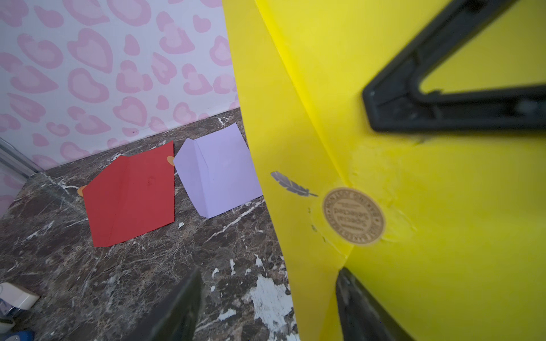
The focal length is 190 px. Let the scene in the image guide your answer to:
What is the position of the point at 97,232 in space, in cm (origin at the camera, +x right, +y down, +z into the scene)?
(-28.4, 9.9, 32.0)

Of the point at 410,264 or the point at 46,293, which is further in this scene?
the point at 46,293

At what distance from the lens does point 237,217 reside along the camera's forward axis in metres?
0.32

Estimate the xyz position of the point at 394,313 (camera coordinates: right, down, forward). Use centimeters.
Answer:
(5.0, 5.3, 7.5)

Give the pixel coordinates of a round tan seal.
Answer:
(353,216)

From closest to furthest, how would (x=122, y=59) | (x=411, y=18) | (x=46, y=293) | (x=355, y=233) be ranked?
(x=411, y=18), (x=355, y=233), (x=46, y=293), (x=122, y=59)

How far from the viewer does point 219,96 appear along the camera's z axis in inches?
20.89

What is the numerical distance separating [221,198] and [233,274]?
0.12 metres

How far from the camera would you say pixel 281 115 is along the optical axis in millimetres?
89

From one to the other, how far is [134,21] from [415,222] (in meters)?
0.54

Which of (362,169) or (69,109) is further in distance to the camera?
(69,109)

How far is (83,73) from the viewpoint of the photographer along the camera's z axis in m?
0.41

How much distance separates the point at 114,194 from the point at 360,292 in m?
0.45

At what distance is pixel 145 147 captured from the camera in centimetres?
47.6

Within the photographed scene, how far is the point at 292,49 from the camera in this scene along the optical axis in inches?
3.30

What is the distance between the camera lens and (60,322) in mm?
252

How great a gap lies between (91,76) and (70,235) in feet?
1.03

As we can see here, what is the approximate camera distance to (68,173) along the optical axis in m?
0.45
